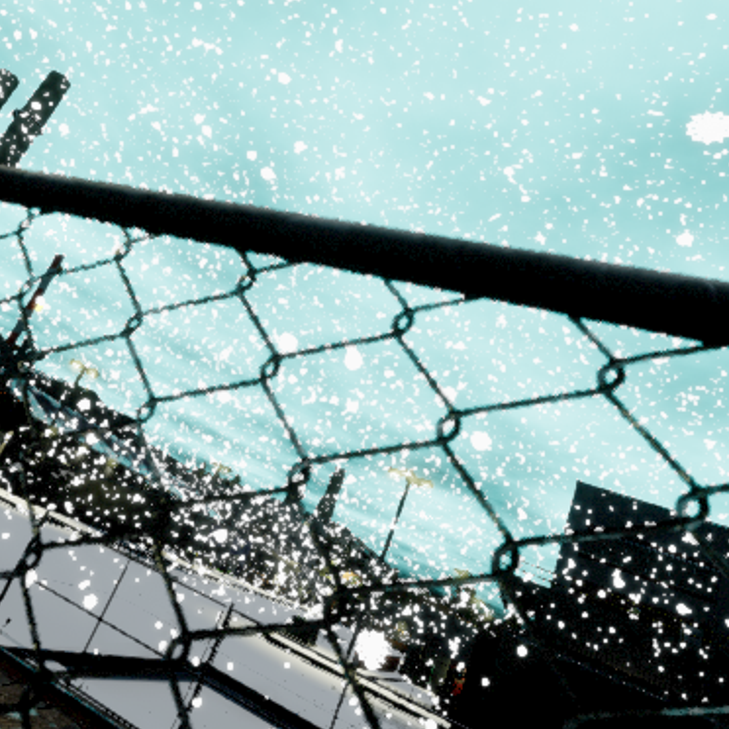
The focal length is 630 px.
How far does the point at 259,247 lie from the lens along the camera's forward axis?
0.52m

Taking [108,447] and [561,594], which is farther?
[108,447]

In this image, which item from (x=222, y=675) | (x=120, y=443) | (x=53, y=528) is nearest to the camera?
(x=222, y=675)

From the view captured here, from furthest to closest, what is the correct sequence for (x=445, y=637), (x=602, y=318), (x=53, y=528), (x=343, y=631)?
(x=343, y=631) > (x=445, y=637) > (x=53, y=528) > (x=602, y=318)

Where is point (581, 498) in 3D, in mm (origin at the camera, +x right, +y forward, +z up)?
(12943, 40876, -8051)

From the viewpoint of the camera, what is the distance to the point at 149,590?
92.3 ft

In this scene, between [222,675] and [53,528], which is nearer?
[222,675]

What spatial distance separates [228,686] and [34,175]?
1786cm

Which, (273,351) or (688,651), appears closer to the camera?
(273,351)

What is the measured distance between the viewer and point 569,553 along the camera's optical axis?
39.7 meters

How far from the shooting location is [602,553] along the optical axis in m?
39.7

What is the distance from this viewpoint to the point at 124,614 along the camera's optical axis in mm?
17599

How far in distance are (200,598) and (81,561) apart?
33.6 ft

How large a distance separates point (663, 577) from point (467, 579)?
142 ft

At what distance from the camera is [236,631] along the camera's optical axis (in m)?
0.42

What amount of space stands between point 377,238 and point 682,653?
42.6 meters

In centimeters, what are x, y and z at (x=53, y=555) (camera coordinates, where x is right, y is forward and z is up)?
(-1274, 2470, -770)

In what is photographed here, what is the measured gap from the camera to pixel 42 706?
26.7 feet

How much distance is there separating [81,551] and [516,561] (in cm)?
3477

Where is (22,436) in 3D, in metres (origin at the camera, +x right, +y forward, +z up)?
(-29.12, 50.49, -5.94)

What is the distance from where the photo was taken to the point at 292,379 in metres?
10.6

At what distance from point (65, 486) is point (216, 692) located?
38.6m

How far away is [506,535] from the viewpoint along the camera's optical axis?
0.41m
